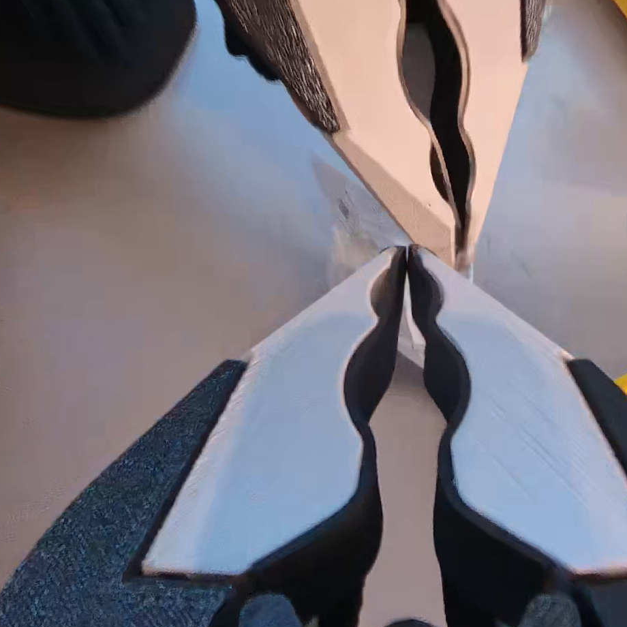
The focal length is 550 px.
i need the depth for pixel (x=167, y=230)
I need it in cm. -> ~29.1 centimetres
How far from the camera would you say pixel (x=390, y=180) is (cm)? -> ~14.7 centimetres
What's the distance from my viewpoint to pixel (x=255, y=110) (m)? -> ~0.321 metres
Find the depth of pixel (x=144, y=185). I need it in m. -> ~0.302 metres
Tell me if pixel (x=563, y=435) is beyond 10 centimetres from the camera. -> No
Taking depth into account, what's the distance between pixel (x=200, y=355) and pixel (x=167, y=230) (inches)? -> ~2.7 inches
